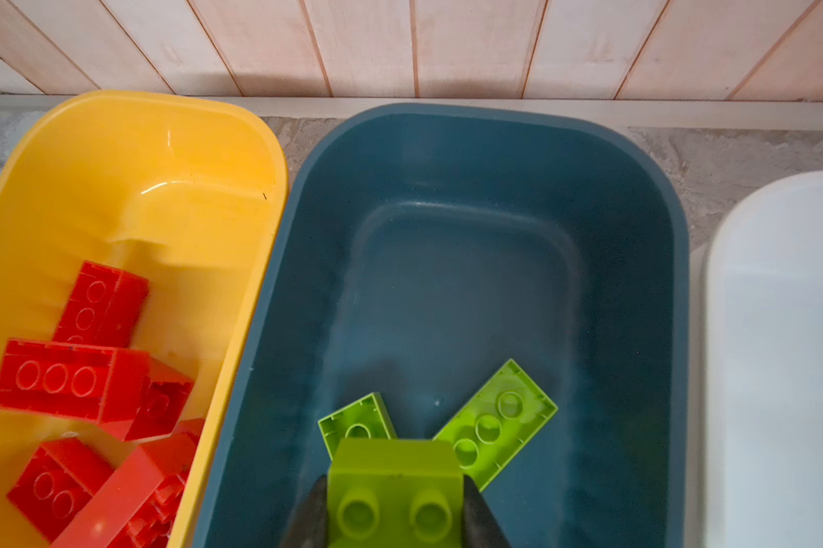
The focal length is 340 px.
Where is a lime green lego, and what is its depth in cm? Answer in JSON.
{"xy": [507, 412], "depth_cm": 16.9}
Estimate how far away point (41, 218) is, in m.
0.193
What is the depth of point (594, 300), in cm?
19.1
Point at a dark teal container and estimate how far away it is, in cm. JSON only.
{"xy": [483, 236], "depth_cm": 20.9}
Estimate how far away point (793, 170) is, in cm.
19.8
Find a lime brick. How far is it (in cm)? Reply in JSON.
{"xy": [361, 418], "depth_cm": 17.3}
